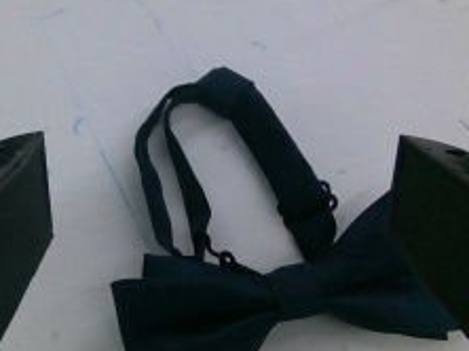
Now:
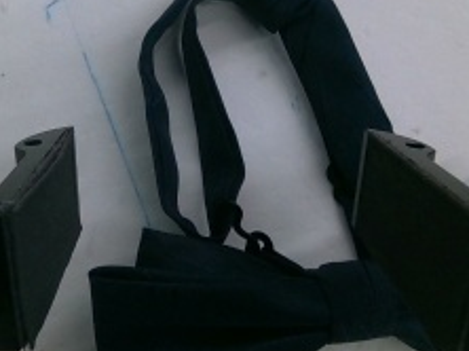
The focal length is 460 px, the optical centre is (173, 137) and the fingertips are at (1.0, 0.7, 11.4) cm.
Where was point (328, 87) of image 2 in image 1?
[266, 150]
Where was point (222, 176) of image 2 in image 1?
[197, 217]
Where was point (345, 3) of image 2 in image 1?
[276, 91]
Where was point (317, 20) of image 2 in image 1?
[251, 106]
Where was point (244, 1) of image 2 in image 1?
[203, 101]
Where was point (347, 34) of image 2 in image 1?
[272, 113]
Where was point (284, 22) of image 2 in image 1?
[230, 111]
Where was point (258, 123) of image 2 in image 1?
[225, 183]
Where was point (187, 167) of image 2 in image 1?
[177, 218]
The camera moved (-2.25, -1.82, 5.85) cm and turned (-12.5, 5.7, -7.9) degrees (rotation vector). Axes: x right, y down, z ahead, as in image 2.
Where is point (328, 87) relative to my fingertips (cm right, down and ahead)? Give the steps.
In image 1: (266, 150)
Lens distortion: small
Without the rotation = (266, 150) rotated by (12.5, -5.7, 7.9) degrees = (224, 59)
Shift in x = 224 - 328 = -104 px
Pixels from centre = 224 - 173 = 51 px
Depth = (focal length × move right - pixels from centre × move ahead) / shift = (460 × (-2.25) - 51 × 5.85) / (-104) = (-1035 - 298.35) / (-104) = -1333.35 / (-104) = 12.8 cm
Right of the camera = (x - centre x) × depth / focal length = (328 - 173) × 12.8 / 460 = 4.3 cm
Down from the camera = (y - centre y) × depth / focal length = (87 - 137) × 12.8 / 460 = -1.4 cm
From the fingertips = (right, down, depth) - fingertips = (4.3, -1.4, 12.8) - (1.0, 0.7, 11.4) = (3.3, -2.1, 1.4) cm
Would closing now pinch that exact spot? no
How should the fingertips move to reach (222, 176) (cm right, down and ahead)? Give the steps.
In image 1: (197, 217)
Lens distortion: small
Without the rotation = (197, 217) rotated by (12.5, -5.7, 7.9) degrees = (147, 115)
Shift in x = 147 - 222 = -75 px
Pixels from centre = 147 - 173 = -26 px
Depth = (focal length × move right - pixels from centre × move ahead) / shift = (460 × (-2.25) - (-26) × 5.85) / (-75) = (-1035 - (-152.1)) / (-75) = -882.9 / (-75) = 11.8 cm
Right of the camera = (x - centre x) × depth / focal length = (222 - 173) × 11.8 / 460 = 1.3 cm
Down from the camera = (y - centre y) × depth / focal length = (176 - 137) × 11.8 / 460 = 1.0 cm
From the fingertips = (right, down, depth) - fingertips = (1.3, 1.0, 11.8) - (1.0, 0.7, 11.4) = (0.3, 0.3, 0.4) cm
Would closing now pinch that exact spot? yes
